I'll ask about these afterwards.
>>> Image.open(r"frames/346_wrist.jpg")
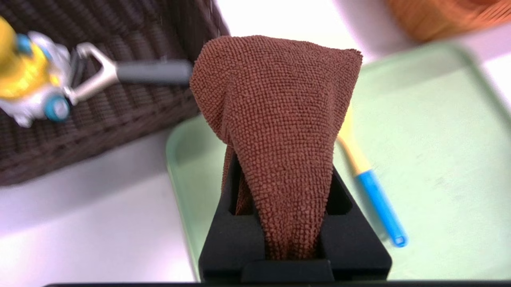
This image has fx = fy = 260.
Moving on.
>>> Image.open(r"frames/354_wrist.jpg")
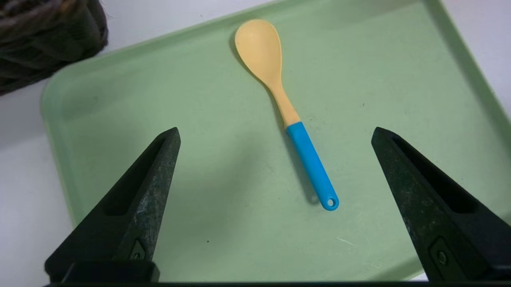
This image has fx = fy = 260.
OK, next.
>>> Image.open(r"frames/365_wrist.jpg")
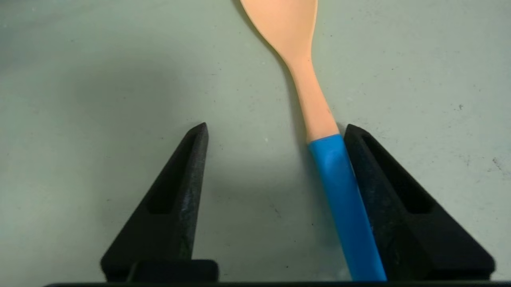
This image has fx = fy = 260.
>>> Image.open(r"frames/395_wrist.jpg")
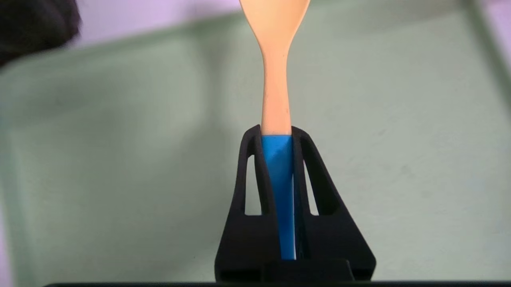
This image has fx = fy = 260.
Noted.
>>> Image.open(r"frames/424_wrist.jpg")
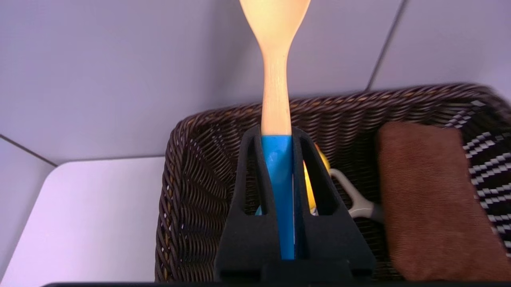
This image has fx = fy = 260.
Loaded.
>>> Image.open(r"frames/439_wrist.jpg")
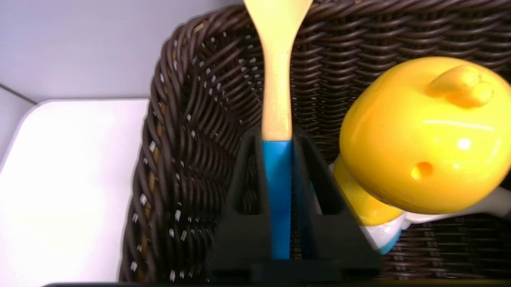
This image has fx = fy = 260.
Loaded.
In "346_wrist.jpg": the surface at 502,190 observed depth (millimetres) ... 281
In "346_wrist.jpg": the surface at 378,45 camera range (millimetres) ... 339
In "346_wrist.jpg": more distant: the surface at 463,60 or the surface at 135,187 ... surface at 463,60
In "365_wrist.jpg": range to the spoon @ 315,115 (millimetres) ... 112
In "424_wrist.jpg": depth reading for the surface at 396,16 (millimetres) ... 182
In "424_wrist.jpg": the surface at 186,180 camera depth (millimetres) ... 223
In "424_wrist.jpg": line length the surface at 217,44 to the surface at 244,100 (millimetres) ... 65
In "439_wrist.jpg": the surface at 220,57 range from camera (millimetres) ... 139
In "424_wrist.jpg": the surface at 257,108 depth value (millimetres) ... 238
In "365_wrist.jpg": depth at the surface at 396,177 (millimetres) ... 88
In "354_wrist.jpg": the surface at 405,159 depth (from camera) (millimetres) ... 94
